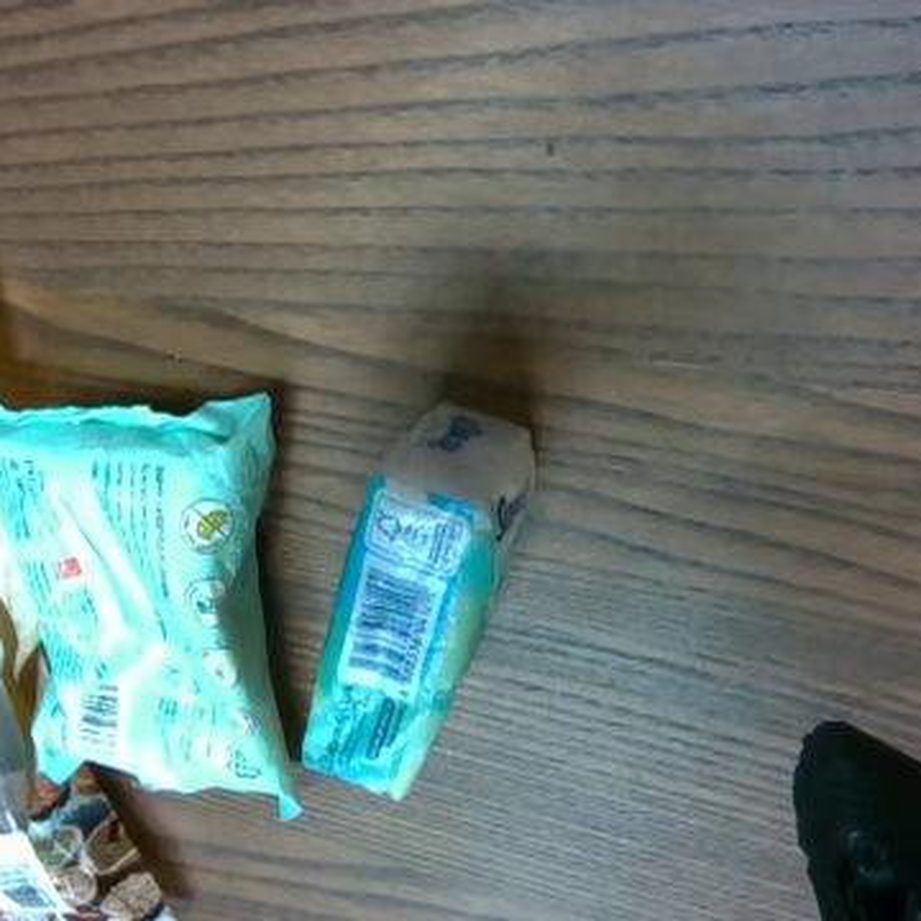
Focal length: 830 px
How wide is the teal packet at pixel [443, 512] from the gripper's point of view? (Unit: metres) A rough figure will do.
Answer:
0.03 m.
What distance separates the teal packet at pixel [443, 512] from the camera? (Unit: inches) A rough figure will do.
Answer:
6 in.
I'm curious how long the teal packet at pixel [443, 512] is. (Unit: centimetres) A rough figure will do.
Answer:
8 cm.
